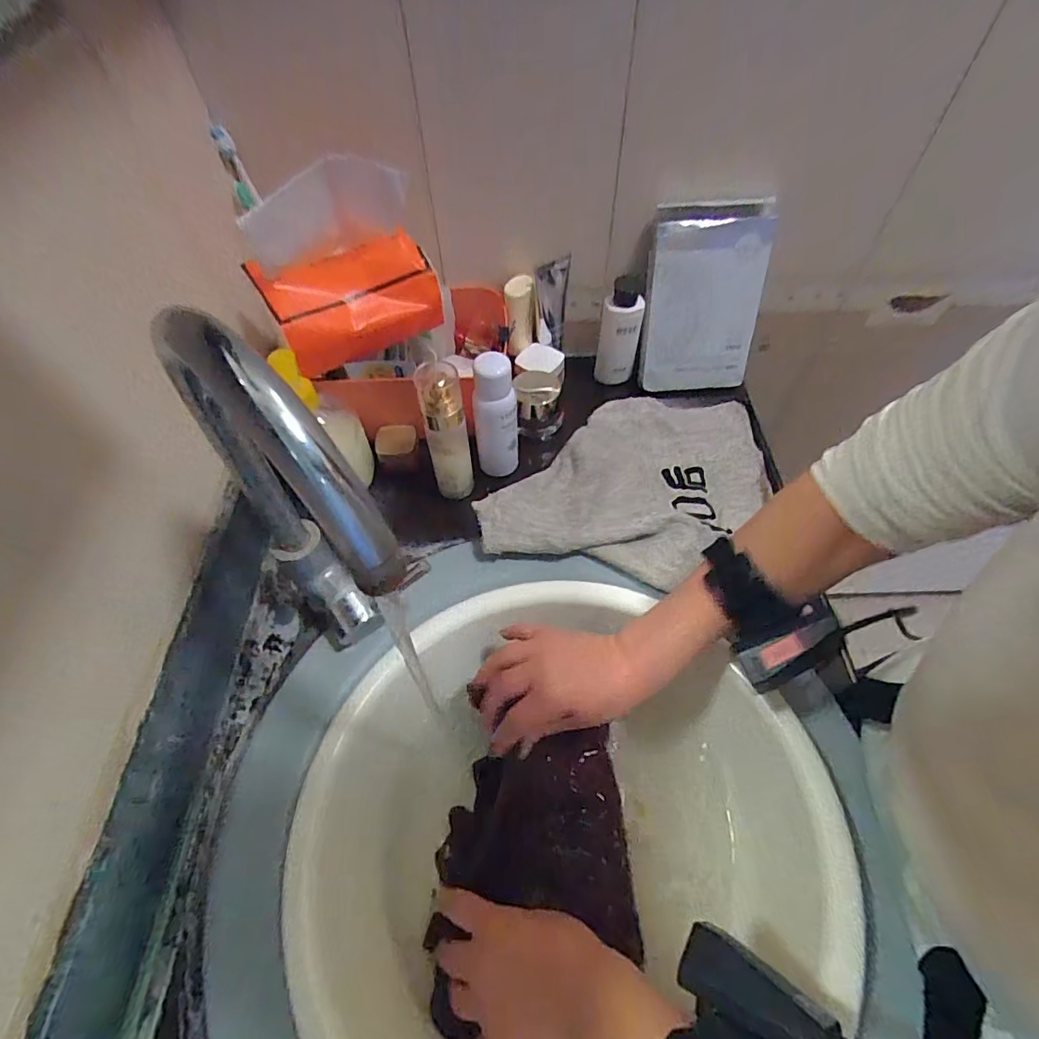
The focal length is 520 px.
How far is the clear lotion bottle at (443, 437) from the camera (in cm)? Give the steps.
Endpoints: (432, 358), (461, 499)
Real size ~ 14.3 cm
Apparent size = sqrt((461 - 432)**2 + (499 - 358)**2) = 144 px
Depth = focal length * real size / apparent size = 520 * 14.3 / 144 = 51.6 cm
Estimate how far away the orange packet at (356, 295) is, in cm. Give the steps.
Endpoints: (275, 321), (429, 262)
Real size ~ 15.4 cm
Apparent size = sqrt((429 - 275)**2 + (321 - 262)**2) = 165 px
Depth = focal length * real size / apparent size = 520 * 15.4 / 165 = 48.5 cm
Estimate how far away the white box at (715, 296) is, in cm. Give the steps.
Endpoints: (715, 201), (699, 391)
Real size ~ 21.7 cm
Apparent size = sqrt((715 - 699)**2 + (391 - 201)**2) = 191 px
Depth = focal length * real size / apparent size = 520 * 21.7 / 191 = 59.1 cm
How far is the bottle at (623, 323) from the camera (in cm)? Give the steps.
Endpoints: (628, 274), (612, 386)
Real size ~ 13.5 cm
Apparent size = sqrt((628 - 612)**2 + (386 - 274)**2) = 113 px
Depth = focal length * real size / apparent size = 520 * 13.5 / 113 = 62.1 cm
